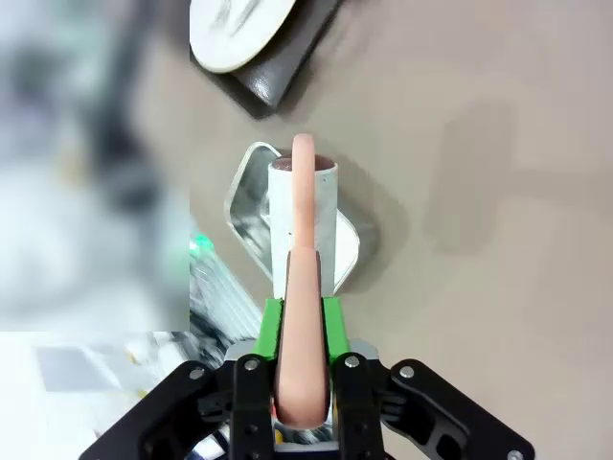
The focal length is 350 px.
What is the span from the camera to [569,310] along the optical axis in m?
0.240

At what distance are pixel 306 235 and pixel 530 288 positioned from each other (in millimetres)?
223

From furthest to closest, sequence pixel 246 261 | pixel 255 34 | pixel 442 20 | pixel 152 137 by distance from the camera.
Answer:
pixel 152 137 → pixel 246 261 → pixel 255 34 → pixel 442 20

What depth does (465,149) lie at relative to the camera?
0.290 meters

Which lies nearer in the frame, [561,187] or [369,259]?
[561,187]

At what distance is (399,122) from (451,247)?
135 mm

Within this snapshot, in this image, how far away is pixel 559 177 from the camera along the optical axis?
236 mm

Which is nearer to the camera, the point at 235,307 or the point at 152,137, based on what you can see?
the point at 152,137

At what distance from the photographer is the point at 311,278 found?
0.496ft

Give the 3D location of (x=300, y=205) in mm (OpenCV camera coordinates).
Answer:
(-4, -16, 178)

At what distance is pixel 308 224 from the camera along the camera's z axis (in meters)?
0.179

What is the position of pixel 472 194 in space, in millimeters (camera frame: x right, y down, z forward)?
(151, -39, 292)

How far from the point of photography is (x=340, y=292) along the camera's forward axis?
409 mm

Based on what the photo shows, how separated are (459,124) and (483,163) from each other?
43mm

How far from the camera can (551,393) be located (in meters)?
0.251

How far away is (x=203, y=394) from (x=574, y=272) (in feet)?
0.976

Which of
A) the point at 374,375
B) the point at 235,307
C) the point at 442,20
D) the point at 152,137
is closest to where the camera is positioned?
the point at 374,375

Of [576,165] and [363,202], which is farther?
[363,202]

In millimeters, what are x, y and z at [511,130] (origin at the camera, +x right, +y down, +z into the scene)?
(179, -93, 258)

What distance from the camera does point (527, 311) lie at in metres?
0.268

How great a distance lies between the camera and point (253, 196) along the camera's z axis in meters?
0.452

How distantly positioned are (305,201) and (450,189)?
0.618 ft

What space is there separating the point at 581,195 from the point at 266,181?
1.183ft
